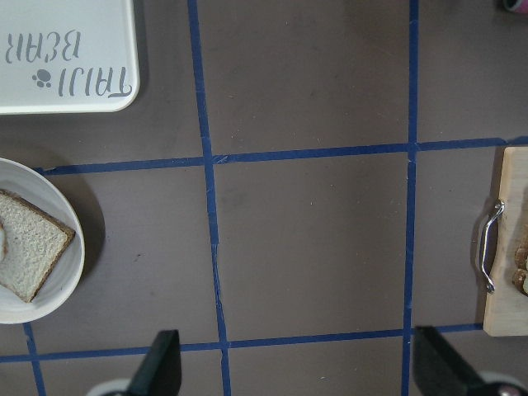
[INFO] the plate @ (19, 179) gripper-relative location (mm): left by 292, then up by 54, then forward by 279
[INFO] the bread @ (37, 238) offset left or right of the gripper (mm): left by 274
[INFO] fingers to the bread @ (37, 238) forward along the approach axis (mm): 277
